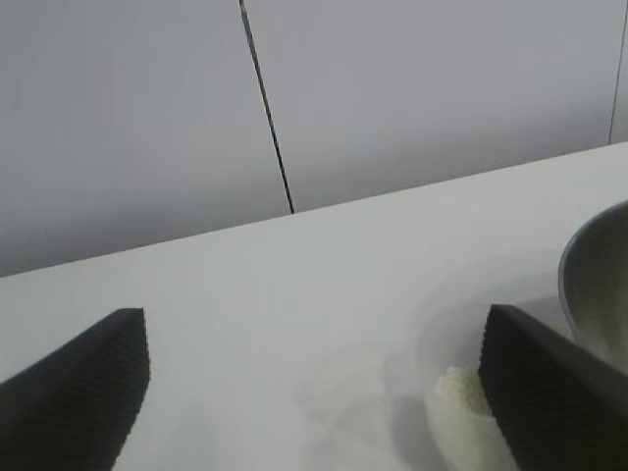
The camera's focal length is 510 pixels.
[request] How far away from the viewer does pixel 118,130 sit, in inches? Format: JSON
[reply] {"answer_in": 21.0}
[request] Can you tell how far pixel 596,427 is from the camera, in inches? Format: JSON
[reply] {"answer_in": 3.1}
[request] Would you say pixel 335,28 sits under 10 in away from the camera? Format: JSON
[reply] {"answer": false}
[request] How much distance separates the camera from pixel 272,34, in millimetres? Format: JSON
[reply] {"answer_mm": 501}
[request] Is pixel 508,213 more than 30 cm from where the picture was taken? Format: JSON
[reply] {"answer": true}
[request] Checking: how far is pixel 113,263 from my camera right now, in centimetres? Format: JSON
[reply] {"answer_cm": 51.3}
